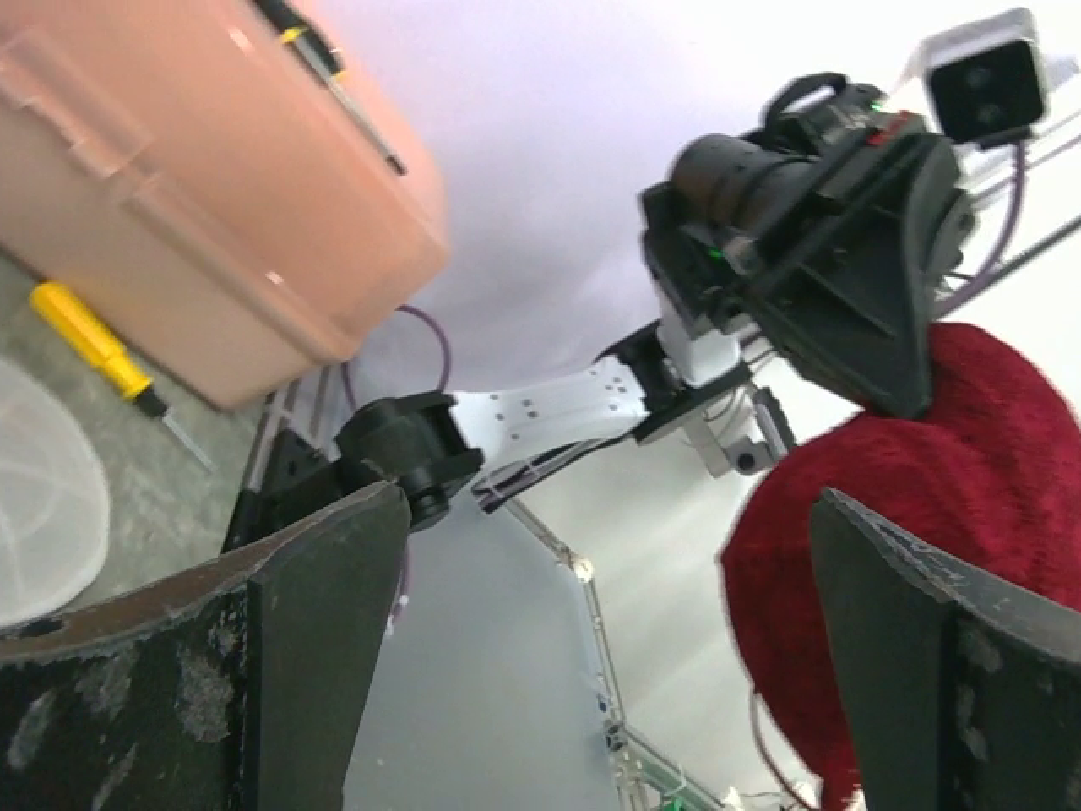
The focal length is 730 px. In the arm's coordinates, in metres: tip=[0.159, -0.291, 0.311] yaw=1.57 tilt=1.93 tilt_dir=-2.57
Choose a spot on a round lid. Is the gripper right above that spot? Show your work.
Round lid: pixel (12, 472)
Spot straight below the gripper: left of the image
Error right in the image ≈ -0.122 m, ignoring height (the point only appears right of the landing spot because of the viewpoint)
Error up in the image ≈ 0.189 m
Image right, in the arm's axes = (cos(yaw), sin(yaw)) = (cos(1.57), sin(1.57)) = (0.001, 1.000)
Image up, in the arm's axes = (-sin(yaw), cos(yaw)) = (-1.000, 0.001)
Move = error right · image right + error up · image up = -0.122 · (0.001, 1.000) + 0.189 · (-1.000, 0.001) = (-0.189, -0.122) m
New position = tip + move = (0.159, -0.291) + (-0.189, -0.122) = (-0.030, -0.413) m
Length of the move = √((-0.189)² + (-0.122)²) = 0.225 m
Lined up (within 0.02 m)? 0.225 ≥ 0.02, so no
